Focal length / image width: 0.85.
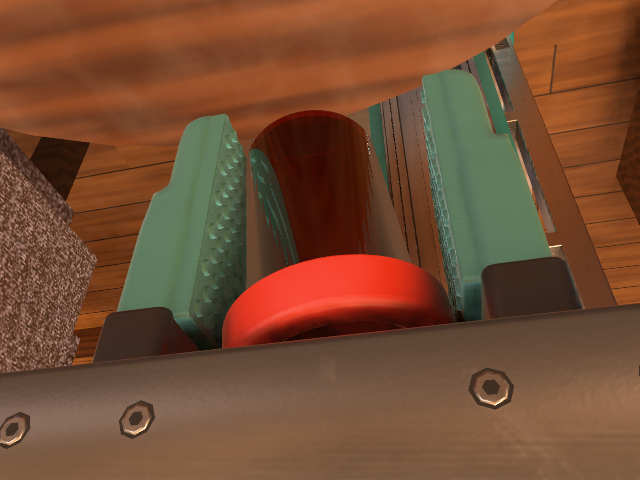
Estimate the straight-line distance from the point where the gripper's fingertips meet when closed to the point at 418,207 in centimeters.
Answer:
69.2

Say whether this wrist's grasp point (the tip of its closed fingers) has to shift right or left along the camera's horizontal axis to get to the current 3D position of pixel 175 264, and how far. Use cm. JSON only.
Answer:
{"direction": "left", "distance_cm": 2.9}

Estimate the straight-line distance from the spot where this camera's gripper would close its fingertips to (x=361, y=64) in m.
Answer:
0.230

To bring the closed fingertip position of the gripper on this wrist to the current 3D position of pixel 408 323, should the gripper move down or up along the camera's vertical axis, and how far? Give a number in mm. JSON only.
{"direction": "down", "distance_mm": 32}

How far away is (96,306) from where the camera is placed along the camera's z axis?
2043 mm

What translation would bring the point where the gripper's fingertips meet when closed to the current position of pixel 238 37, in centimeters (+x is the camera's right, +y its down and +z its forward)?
(-5.3, -10.2, 19.7)

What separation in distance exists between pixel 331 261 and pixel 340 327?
0.035 ft

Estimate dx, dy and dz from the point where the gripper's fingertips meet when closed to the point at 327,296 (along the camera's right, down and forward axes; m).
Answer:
(-0.003, 0.027, -0.052)

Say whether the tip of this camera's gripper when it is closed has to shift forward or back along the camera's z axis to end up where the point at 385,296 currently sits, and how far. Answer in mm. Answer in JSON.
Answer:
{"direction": "back", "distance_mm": 52}

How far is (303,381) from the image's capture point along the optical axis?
0.067 meters

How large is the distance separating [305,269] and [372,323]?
1.4 centimetres

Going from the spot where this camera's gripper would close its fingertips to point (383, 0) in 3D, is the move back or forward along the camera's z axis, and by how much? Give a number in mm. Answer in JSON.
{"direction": "forward", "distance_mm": 179}

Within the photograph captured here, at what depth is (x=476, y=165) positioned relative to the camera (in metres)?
0.091

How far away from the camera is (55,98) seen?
36.2 centimetres

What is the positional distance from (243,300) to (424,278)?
0.094ft

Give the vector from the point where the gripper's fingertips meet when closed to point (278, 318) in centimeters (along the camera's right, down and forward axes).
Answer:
(-1.0, 3.1, -5.1)

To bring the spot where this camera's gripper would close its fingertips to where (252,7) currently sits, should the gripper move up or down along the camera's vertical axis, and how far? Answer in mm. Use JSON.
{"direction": "up", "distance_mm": 114}

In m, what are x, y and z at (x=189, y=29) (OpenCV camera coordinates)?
(-0.077, -0.125, 0.323)

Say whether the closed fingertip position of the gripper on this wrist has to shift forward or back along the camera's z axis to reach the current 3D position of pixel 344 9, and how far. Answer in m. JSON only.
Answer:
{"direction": "forward", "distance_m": 0.183}

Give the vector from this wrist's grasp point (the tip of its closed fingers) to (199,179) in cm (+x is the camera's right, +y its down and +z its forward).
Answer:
(-2.8, 0.8, -2.3)
